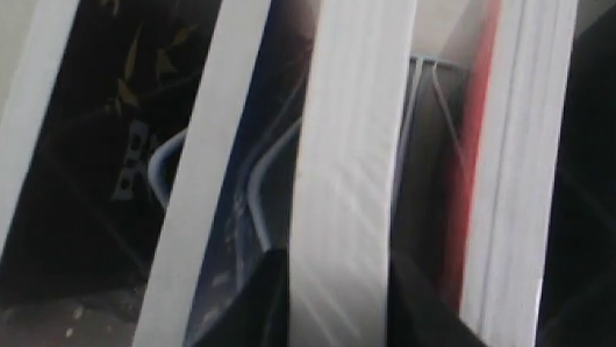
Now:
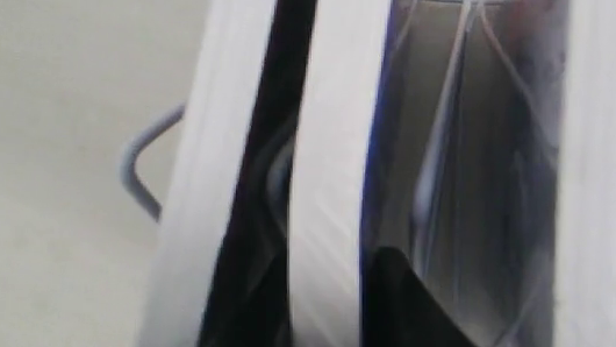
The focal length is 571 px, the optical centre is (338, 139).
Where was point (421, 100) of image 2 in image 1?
hidden
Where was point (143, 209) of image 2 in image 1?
hidden
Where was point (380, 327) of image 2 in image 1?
on the gripper
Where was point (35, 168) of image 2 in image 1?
out of view
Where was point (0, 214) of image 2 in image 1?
out of view
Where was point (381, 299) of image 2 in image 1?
on the gripper
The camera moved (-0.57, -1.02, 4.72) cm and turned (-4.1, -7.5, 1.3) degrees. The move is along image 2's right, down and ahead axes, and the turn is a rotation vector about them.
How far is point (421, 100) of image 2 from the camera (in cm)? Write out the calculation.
In image 1: hidden, so can't triangulate
Depth ≈ 29.0 cm
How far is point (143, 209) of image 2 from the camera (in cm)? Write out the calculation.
In image 1: hidden, so can't triangulate
Depth ≈ 32.4 cm
